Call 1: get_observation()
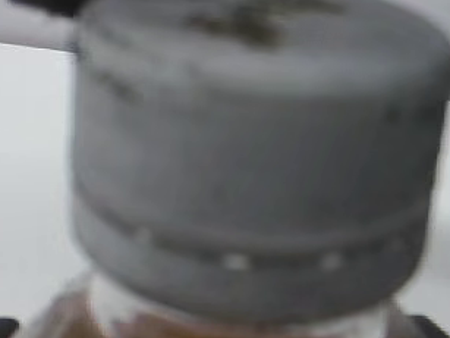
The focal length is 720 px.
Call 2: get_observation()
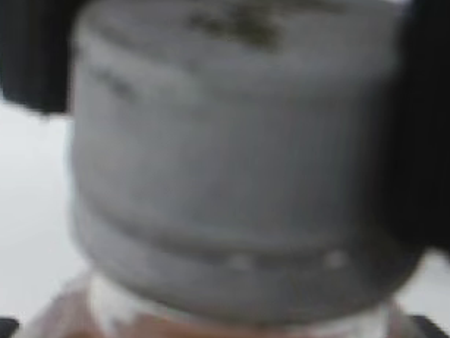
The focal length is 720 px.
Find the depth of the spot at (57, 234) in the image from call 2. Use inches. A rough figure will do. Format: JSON {"value_in": 16}
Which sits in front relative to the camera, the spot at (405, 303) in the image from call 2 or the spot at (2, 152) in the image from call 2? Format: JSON {"value": "spot at (405, 303) in the image from call 2"}
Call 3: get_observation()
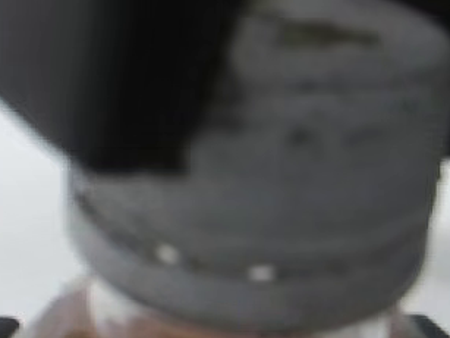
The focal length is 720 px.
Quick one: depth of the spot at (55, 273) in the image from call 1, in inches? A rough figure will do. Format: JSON {"value_in": 14}
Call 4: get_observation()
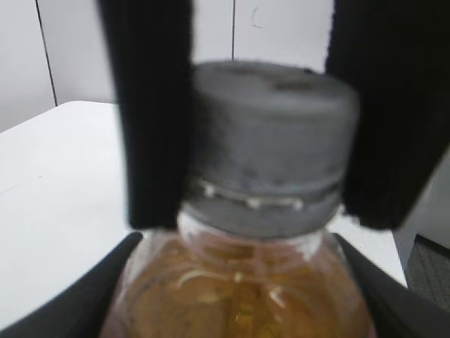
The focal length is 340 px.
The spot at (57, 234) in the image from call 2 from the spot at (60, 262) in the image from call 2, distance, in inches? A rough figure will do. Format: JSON {"value_in": 1}
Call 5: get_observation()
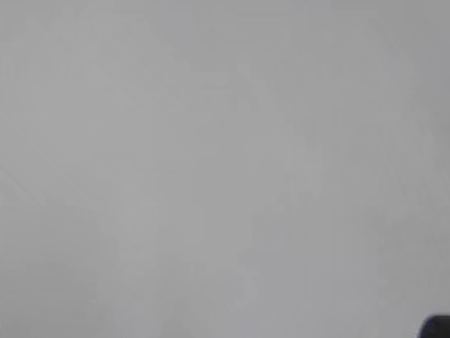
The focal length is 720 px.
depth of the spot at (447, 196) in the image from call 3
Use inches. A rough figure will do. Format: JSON {"value_in": 19}
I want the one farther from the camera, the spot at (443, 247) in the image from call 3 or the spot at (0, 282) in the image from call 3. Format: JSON {"value": "spot at (443, 247) in the image from call 3"}
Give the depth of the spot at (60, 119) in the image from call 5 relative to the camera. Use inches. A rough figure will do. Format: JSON {"value_in": 21}
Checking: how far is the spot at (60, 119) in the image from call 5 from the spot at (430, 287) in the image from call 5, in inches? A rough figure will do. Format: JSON {"value_in": 11}
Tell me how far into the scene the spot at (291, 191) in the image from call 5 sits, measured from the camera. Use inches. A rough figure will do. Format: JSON {"value_in": 19}
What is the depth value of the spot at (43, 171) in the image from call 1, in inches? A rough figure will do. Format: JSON {"value_in": 18}
